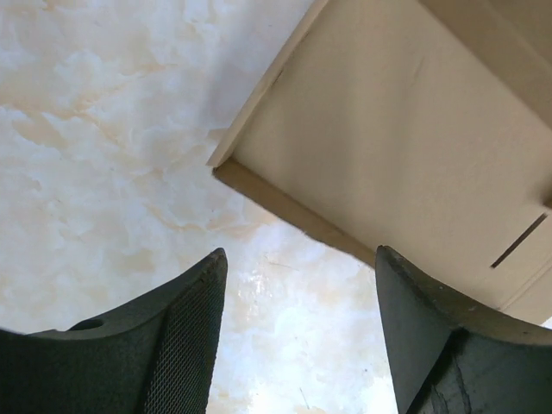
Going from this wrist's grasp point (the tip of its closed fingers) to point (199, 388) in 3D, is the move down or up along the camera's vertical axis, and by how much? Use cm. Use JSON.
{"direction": "down", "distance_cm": 3.2}

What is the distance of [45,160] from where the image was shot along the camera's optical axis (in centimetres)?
22.3

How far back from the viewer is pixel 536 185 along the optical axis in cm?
24.7

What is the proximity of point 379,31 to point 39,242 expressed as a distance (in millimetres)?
240

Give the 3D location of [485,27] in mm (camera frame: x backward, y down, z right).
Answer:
(-197, -100, 116)

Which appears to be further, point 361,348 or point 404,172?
point 361,348

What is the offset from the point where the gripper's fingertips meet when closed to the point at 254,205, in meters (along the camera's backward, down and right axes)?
(-0.086, -0.020, -0.025)

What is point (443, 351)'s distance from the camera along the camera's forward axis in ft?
0.24

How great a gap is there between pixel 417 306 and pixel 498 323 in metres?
0.02

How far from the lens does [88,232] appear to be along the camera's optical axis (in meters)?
0.23

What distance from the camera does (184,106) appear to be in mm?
223

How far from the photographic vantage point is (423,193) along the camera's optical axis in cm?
24.3

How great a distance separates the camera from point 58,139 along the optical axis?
221mm

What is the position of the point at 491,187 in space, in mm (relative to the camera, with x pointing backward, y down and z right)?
(-245, -13, 148)

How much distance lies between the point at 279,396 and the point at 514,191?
8.71 inches

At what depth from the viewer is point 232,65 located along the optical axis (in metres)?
0.22

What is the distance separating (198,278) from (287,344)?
6.77 inches

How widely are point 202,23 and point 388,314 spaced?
18.6 centimetres

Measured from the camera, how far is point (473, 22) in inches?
7.90

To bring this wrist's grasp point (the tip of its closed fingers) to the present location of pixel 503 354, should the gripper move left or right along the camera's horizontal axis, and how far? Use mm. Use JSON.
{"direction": "right", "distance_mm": 21}

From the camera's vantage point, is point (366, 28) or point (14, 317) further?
point (14, 317)

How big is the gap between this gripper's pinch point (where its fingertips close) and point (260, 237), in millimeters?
96

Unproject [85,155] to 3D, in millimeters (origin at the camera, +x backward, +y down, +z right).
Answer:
(-224, -30, -110)

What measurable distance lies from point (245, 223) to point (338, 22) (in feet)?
0.44

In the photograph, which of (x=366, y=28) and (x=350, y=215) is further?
(x=350, y=215)
